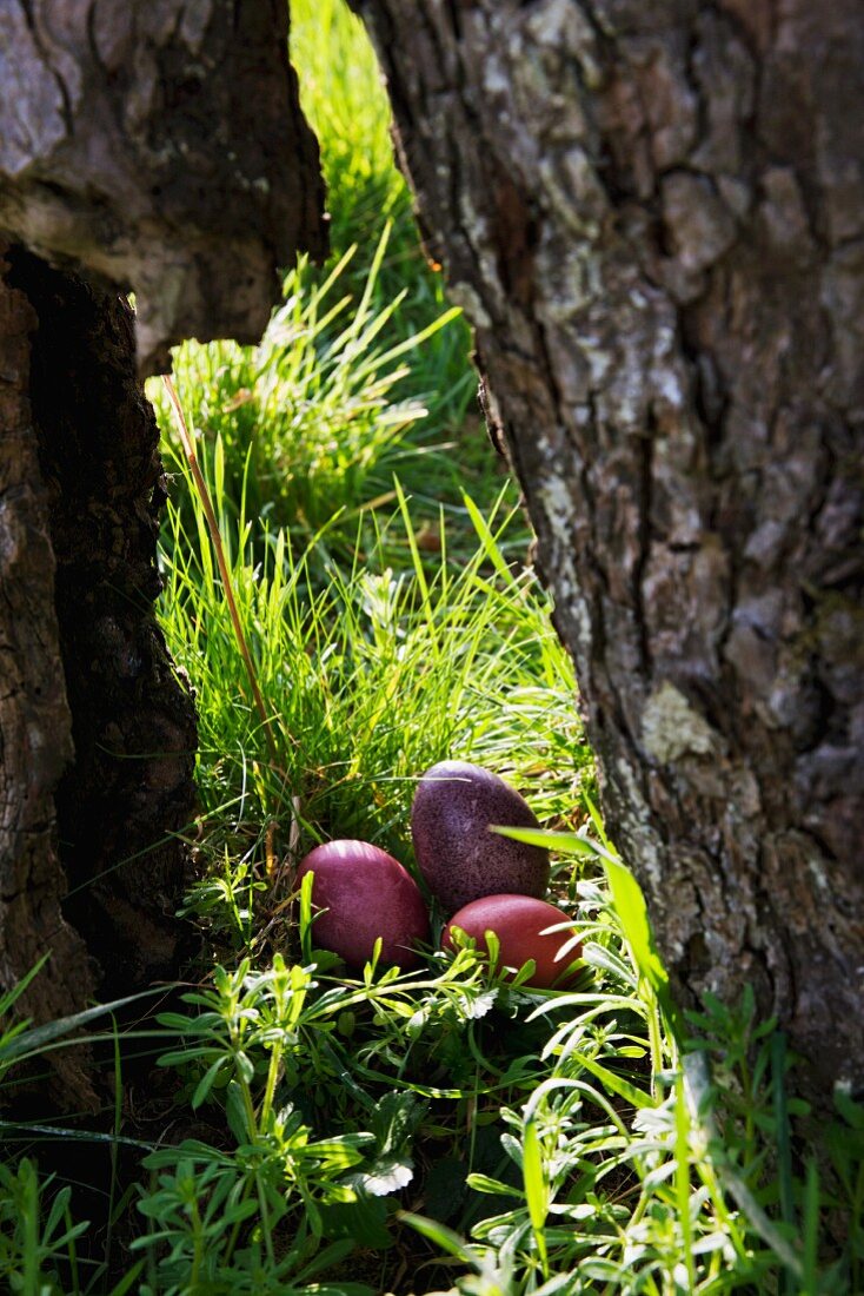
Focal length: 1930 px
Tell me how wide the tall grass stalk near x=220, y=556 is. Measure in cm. 0.3 cm wide.
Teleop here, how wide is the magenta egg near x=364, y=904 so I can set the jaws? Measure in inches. Around 1.6 in, I'd say.
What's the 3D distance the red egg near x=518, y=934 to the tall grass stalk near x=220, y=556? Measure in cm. 16.4 cm or so.
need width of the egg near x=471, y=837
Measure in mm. Close to 45 mm.
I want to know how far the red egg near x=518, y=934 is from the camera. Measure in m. The depth is 0.647 m.
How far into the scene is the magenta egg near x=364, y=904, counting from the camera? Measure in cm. Approximately 67.0 cm.
